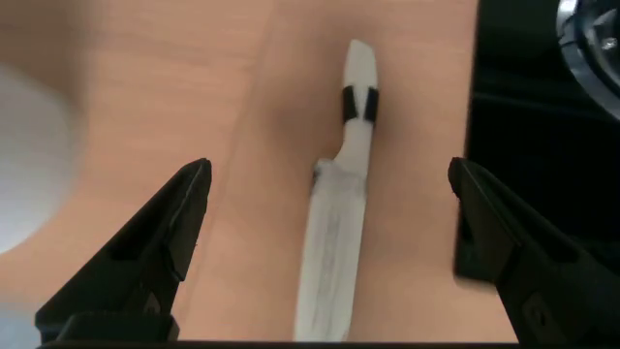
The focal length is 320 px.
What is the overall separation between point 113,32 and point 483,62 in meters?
0.379

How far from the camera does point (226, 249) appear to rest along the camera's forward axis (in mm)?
269

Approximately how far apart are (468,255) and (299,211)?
14.3 cm

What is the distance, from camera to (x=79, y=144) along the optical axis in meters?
0.298

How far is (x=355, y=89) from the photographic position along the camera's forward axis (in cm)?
28.7

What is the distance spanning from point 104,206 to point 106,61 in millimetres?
153

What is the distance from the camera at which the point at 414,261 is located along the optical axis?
0.261 metres

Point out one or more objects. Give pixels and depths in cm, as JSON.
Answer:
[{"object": "white knife", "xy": [334, 242], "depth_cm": 25.4}, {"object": "counter", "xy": [194, 58], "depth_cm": 32.4}]

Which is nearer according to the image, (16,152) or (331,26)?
(16,152)

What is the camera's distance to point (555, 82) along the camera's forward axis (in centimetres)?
29.9

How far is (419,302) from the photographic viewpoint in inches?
9.93

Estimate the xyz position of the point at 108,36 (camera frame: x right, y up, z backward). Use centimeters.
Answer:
(-20.9, 14.5, -33.4)

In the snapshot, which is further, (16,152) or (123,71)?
(123,71)

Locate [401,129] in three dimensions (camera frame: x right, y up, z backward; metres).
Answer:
(0.087, 0.041, -0.293)

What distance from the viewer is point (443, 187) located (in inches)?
10.87

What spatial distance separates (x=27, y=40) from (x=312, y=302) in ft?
1.285

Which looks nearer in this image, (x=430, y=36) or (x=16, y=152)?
(x=16, y=152)

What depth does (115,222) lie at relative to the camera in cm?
27.8
